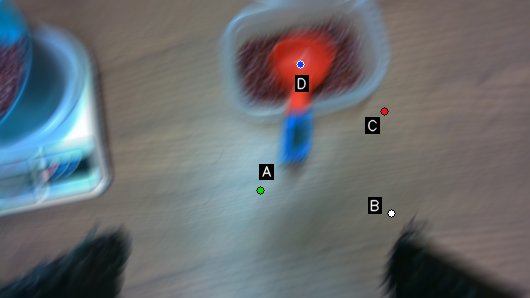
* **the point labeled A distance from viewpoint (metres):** 0.332
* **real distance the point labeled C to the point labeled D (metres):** 0.118
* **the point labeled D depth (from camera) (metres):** 0.315
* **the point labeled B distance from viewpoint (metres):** 0.321
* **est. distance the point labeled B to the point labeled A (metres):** 0.155
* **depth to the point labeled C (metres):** 0.333
